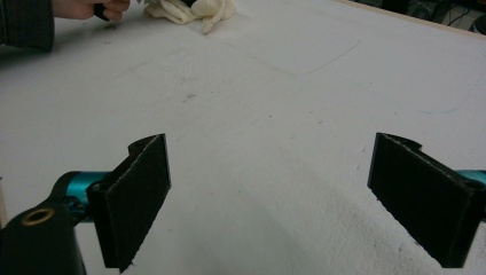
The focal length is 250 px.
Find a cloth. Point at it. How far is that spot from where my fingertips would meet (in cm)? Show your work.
Where the fingertips would meet: pixel (262, 151), depth ≈ 11.2 cm
Cloth: pixel (210, 12), depth ≈ 35.8 cm
Ahead = object depth − fingertip depth = 35.8 − 11.2 = 24.6 cm
Right of the fingertips ≈ -5.5 cm
Down from the fingertips ≈ -18.7 cm
Straight-line distance = √(ahead² + right² + down²) = √(24.6² + (-5.5)² + (-18.7)²) = 31.4 cm
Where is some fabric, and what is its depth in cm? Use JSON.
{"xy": [25, 14], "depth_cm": 28.7}
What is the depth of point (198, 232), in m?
0.151
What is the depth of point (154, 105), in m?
0.240
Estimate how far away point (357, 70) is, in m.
0.275
